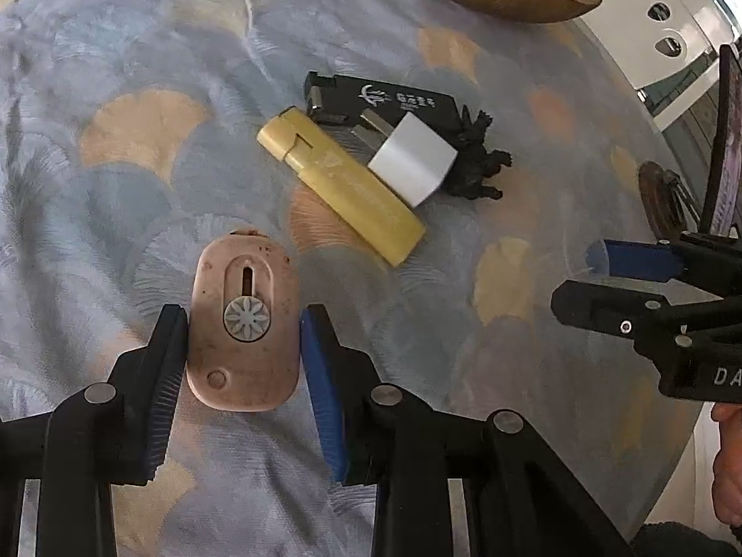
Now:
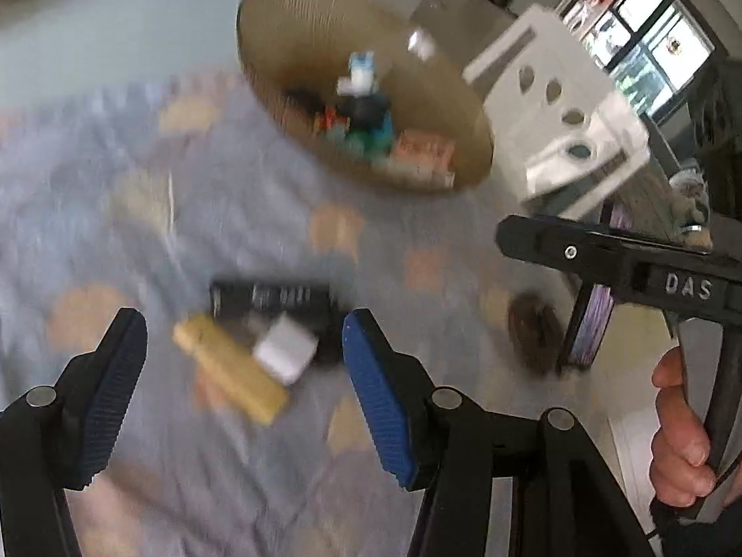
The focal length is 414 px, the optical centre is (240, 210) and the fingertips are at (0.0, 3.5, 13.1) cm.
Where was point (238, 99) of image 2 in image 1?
out of view
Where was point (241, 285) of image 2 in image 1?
[347, 81]
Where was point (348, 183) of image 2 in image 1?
[453, 12]
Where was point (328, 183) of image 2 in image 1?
[432, 9]
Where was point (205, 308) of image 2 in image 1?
[301, 108]
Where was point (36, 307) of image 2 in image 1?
[70, 117]
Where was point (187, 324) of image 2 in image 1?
[278, 126]
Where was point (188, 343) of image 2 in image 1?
[279, 151]
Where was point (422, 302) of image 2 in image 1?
[556, 144]
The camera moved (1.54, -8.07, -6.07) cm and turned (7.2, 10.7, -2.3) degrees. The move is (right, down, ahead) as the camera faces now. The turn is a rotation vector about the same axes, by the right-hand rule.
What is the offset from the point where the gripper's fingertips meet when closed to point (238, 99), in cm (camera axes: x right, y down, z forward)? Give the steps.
Same point in image 1: out of view, so can't triangulate
Depth by eye: about 35.1 cm
Right of the camera: about -0.2 cm
Down from the camera: about -9.7 cm
From the fingertips = (right, down, depth) - fingertips = (-0.2, -9.7, 35.1) - (0.0, 3.5, 13.1) = (-0.2, -13.2, 22.0) cm
Between the fingers? no
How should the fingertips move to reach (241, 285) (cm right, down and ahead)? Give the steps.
Same point in image 1: (347, 81)
Lens distortion: small
Corrected for the turn = (347, 81) rotated by (-7.2, -10.7, 2.3) degrees = (269, 142)
Parallax in y = 142 - 285 = -143 px
Pixels from centre = 142 - 210 = -68 px
Depth = (focal length * move down - pixels from centre * move ahead) / parallax = (414 * (-8.07) - (-68) * (-6.07)) / (-143) = (-3340.98 - 412.76) / (-143) = -3753.74 / (-143) = 26.2 cm
Right of the camera = (x - centre x) * depth / focal length = (241 - 240) * 26.2 / 414 = 0.1 cm
Down from the camera = (y - centre y) * depth / focal length = (285 - 210) * 26.2 / 414 = 4.7 cm
From the fingertips = (right, down, depth) - fingertips = (0.1, 4.7, 26.2) - (0.0, 3.5, 13.1) = (0.1, 1.2, 13.1) cm
Between the fingers? no
